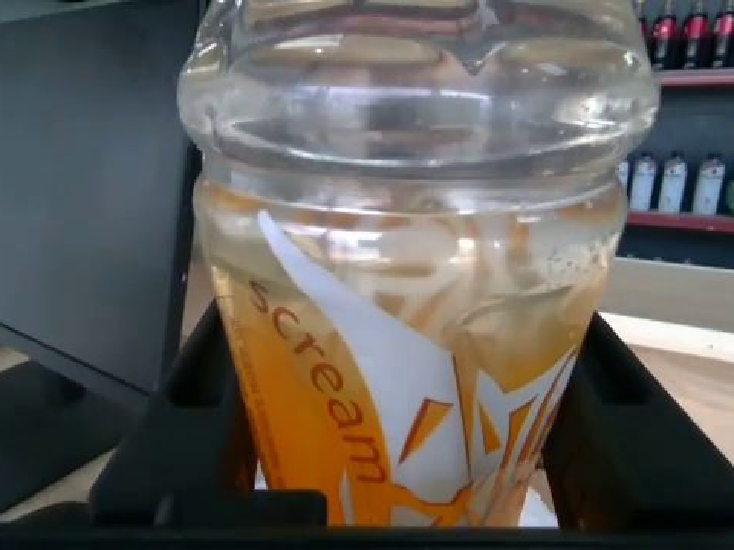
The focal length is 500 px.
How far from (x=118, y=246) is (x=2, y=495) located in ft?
0.79

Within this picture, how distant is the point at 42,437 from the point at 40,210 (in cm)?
21.8

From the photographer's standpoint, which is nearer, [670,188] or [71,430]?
[71,430]

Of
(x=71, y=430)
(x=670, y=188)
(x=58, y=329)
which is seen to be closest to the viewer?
(x=58, y=329)

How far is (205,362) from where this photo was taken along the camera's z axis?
89mm

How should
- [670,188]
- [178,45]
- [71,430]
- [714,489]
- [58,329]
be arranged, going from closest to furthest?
[714,489] → [178,45] → [58,329] → [71,430] → [670,188]

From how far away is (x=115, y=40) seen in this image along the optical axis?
0.32 meters

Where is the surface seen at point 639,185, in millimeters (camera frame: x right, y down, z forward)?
(907, -296, 1672)

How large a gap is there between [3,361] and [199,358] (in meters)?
0.66

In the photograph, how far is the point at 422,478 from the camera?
0.259 ft

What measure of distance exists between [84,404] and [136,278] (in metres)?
0.26

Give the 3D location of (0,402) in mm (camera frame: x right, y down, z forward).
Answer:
(-375, 131, 502)

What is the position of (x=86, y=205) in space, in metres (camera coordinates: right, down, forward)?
(-0.194, -0.048, 0.342)

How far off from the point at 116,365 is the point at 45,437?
0.20 metres

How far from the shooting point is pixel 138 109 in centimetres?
31.2

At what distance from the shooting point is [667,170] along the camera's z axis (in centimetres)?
164.1

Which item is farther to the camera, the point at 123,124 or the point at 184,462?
the point at 123,124

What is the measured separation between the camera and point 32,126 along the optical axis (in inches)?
14.97

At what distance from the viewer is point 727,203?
1597 millimetres

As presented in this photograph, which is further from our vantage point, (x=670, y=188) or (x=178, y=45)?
(x=670, y=188)

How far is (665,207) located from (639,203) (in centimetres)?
7.9

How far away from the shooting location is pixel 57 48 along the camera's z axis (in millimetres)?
362

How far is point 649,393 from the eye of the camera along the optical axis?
81 millimetres
